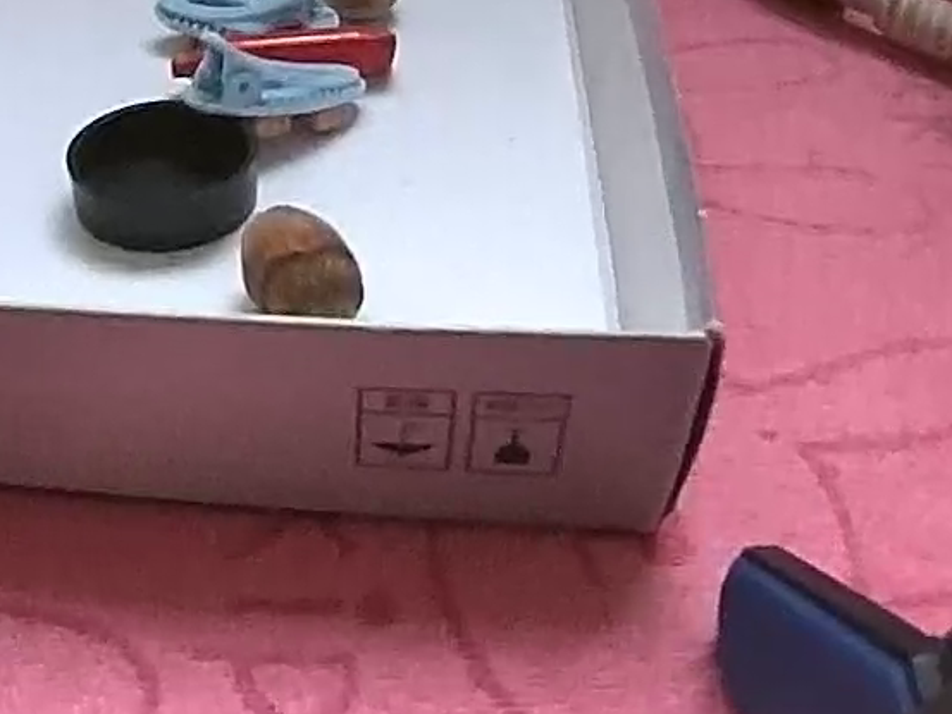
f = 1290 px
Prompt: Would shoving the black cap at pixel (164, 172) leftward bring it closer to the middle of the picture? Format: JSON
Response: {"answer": "no"}

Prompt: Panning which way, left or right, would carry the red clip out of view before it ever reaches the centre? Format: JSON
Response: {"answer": "right"}

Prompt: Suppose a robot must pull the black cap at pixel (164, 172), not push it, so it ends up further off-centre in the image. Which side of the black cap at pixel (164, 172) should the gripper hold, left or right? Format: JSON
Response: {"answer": "left"}

